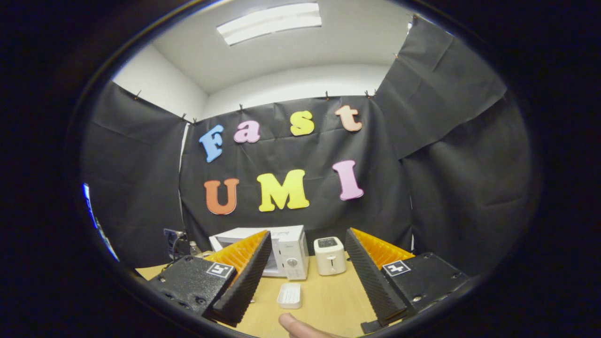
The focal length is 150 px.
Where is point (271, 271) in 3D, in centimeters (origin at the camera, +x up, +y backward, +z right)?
(-51.9, -54.9, -14.6)

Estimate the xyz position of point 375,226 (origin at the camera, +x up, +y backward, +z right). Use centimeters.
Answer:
(-43.6, -91.2, 51.0)

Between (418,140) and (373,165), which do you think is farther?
(373,165)

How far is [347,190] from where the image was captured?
1.010m

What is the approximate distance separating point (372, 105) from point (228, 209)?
1.594 meters

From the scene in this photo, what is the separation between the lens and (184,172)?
39.55 inches

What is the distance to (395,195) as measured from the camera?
925mm

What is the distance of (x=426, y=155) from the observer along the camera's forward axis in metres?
0.687

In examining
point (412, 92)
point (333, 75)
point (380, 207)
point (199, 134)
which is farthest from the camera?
point (333, 75)

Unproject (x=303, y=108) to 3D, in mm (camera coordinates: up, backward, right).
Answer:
(650, -1259, 4)

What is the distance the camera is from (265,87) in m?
1.697

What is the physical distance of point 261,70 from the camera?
70.99 inches

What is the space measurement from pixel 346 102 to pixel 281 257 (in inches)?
56.10

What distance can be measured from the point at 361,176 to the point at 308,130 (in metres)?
0.582

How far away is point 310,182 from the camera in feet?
3.496

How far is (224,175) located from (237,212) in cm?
34.9

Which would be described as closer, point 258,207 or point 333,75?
point 258,207

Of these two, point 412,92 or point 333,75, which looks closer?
point 412,92

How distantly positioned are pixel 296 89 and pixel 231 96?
3.124 feet

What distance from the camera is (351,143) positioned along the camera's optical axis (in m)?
1.110

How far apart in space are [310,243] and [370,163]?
788 millimetres

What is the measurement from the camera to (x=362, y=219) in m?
0.947

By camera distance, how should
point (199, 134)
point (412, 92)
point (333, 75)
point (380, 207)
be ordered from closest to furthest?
point (412, 92)
point (380, 207)
point (199, 134)
point (333, 75)
